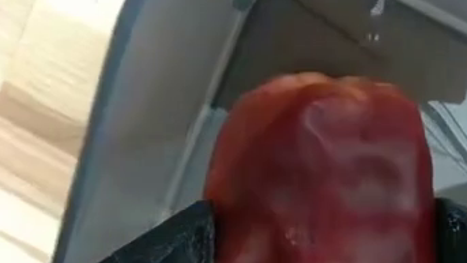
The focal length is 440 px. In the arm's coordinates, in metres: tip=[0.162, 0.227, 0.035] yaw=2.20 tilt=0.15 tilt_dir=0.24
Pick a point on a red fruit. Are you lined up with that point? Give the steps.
Red fruit: at (321, 232)
Spot straight below the gripper: (333, 222)
Offset right in the picture ≈ -0.003 m
Offset up in the picture ≈ 0.007 m, after correcting for the viewing angle (in raw pixels, the point is below the landing spot)
Picture right, in the arm's axes = (cos(yaw), sin(yaw)) = (cos(2.20), sin(2.20)) = (-0.589, 0.808)
Picture up, in the arm's axes = (-sin(yaw), cos(yaw)) = (-0.808, -0.589)
Move = offset right * picture right + offset up * picture up = -0.003 * (-0.589, 0.808) + 0.007 * (-0.808, -0.589) = (-0.004, -0.007) m
New position = tip + move = (0.162, 0.227) + (-0.004, -0.007) = (0.158, 0.220) m
Length of the move = sqrt((-0.004)^2 + (-0.007)^2) = 0.008 m
Lined up (within 0.02 m)? 0.008 < 0.02, so yes
